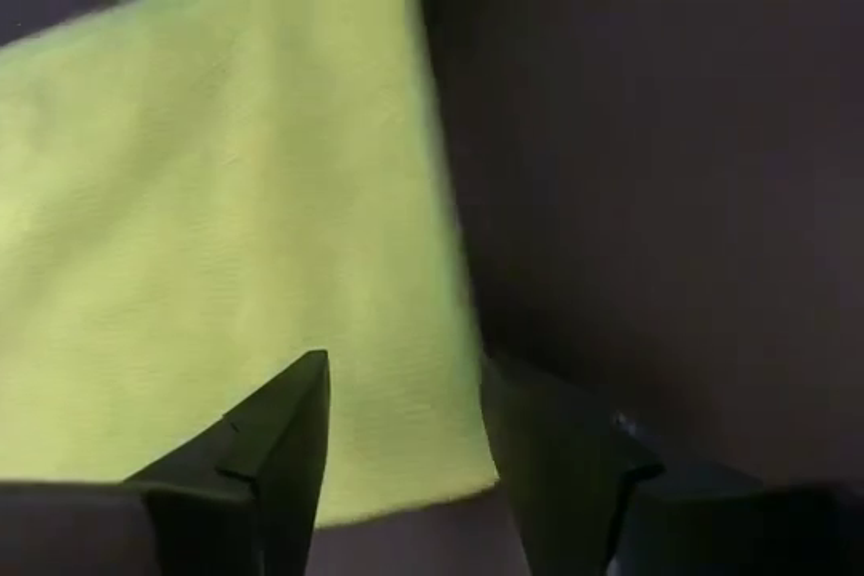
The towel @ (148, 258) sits 8.7 centimeters from the gripper's fingertips.
